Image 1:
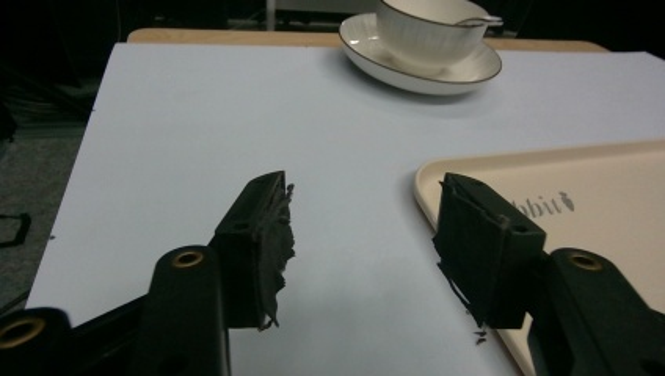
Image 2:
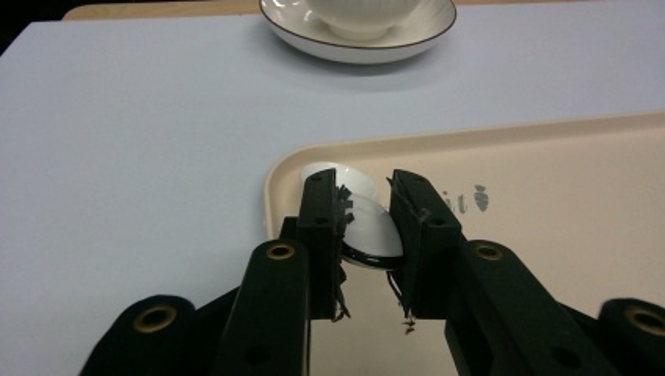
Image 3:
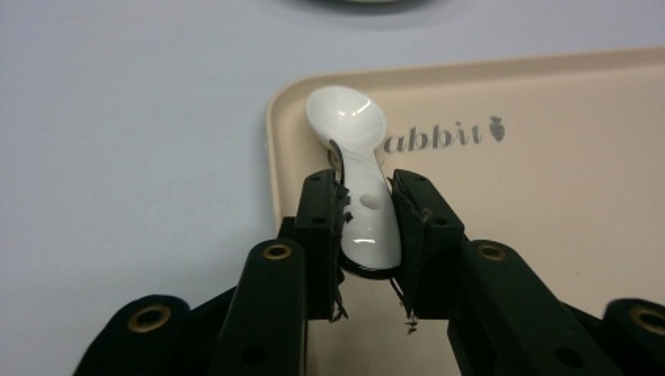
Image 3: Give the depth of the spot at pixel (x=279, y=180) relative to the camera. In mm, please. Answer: 154
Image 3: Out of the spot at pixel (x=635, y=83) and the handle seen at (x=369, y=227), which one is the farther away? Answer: spot at pixel (x=635, y=83)
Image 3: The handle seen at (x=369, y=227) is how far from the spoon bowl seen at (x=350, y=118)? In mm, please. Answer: 88
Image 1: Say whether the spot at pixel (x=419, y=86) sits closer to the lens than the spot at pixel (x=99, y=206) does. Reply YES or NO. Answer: NO
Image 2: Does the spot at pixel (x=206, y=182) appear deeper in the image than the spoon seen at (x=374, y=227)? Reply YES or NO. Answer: YES
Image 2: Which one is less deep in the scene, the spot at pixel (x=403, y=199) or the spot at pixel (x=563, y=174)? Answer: spot at pixel (x=403, y=199)
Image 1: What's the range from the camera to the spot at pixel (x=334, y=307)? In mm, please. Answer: 174
